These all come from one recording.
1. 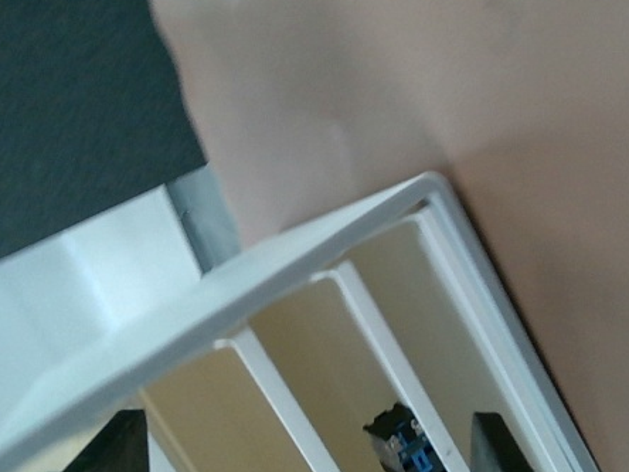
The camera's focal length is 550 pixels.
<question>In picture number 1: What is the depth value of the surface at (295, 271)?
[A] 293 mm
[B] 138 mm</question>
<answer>A</answer>
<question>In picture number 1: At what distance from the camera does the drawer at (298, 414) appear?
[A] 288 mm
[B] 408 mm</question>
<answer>A</answer>
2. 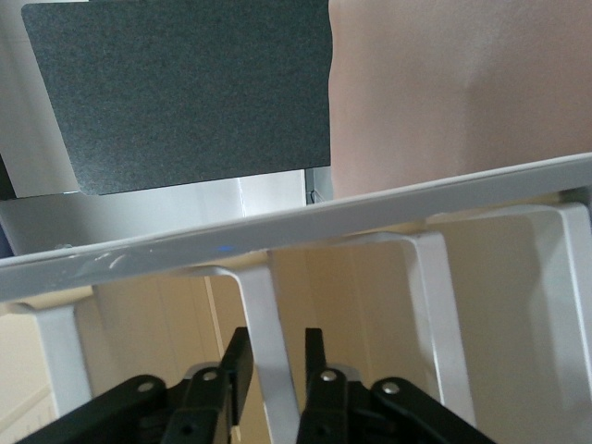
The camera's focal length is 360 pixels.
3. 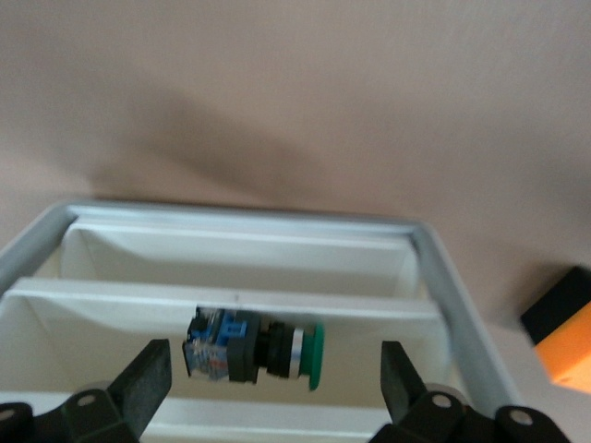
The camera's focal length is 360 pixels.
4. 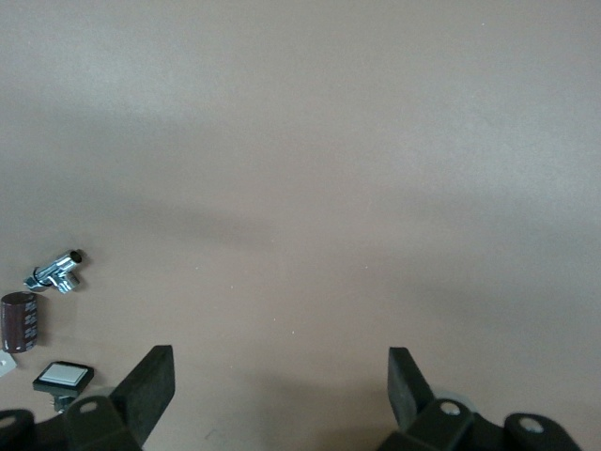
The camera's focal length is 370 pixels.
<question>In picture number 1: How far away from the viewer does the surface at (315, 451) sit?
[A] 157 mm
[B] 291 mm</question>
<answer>B</answer>
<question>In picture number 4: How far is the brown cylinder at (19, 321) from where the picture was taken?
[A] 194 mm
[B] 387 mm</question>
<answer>B</answer>
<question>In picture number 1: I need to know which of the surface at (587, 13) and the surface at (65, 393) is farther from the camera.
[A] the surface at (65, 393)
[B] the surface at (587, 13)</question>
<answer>A</answer>
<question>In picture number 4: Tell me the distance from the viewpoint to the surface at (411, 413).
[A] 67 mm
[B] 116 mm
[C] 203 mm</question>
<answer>B</answer>
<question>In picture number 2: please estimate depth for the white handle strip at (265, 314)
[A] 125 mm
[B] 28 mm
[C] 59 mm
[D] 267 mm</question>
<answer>A</answer>
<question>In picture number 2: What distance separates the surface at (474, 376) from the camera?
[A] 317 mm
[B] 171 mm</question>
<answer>B</answer>
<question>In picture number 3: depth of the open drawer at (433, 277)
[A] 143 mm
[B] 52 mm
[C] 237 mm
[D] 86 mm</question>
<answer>C</answer>
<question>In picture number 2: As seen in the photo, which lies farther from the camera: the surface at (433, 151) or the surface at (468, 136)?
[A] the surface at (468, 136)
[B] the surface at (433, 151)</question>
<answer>B</answer>
